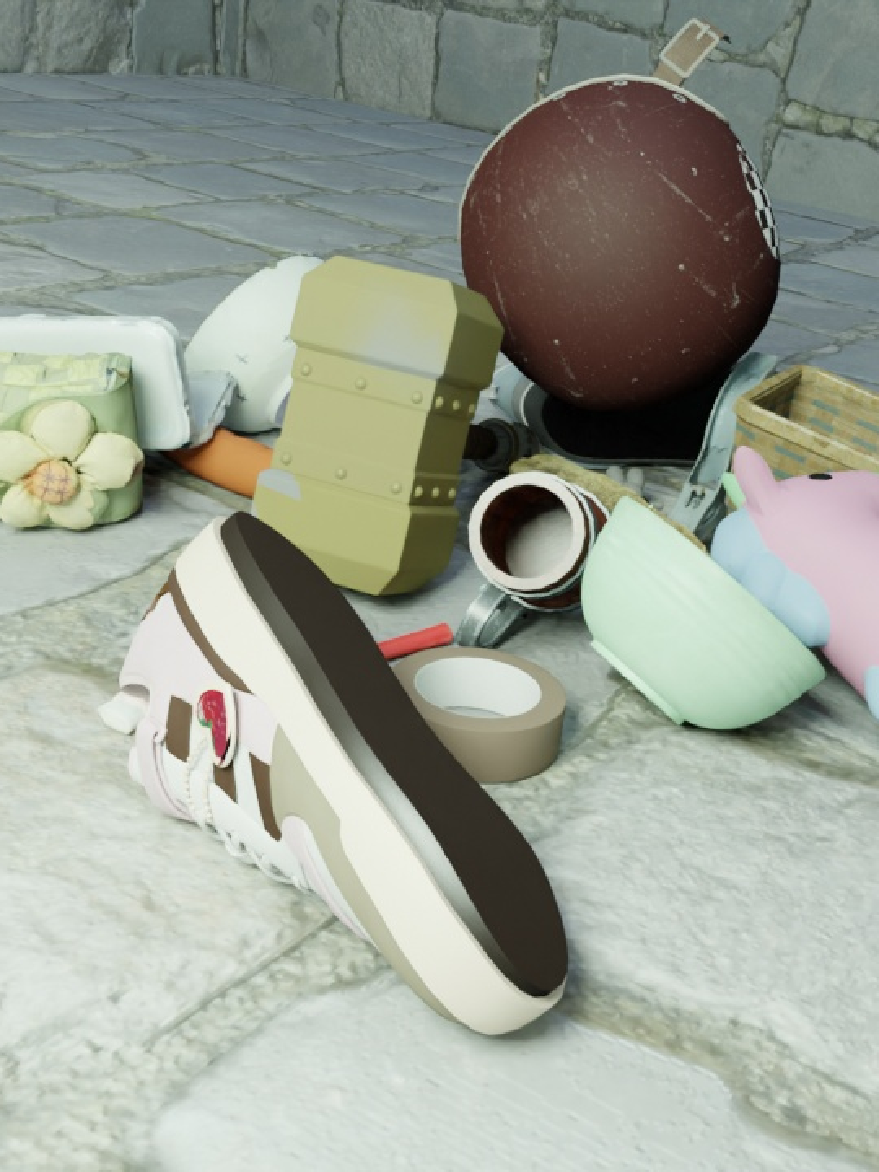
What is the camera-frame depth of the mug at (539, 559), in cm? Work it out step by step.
Opposite edges: (507, 474), (507, 638)
True size across the view: about 9.7 cm
Size in the image = 638 - 474 = 164 px
Focal length: about 1490 px
Distance = focal length * true size / size in the image = 1490 * 9.7 / 164 = 88.1 cm
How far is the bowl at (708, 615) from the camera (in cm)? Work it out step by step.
Opposite edges: (599, 532), (786, 707)
True size across the view: about 14.1 cm
Size in the image = sqrt((786 - 599)^2 + (707 - 532)^2) = 256 px
Distance = focal length * true size / size in the image = 1490 * 14.1 / 256 = 82.1 cm
